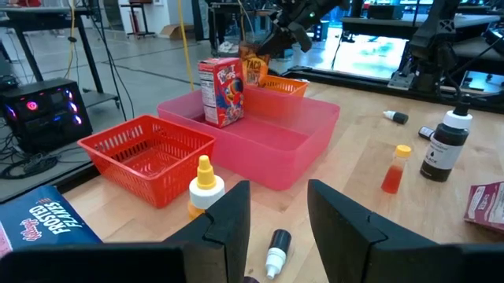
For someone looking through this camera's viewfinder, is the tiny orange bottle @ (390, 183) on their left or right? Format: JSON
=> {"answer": "right"}
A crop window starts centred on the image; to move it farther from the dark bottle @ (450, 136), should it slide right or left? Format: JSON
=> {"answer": "left"}
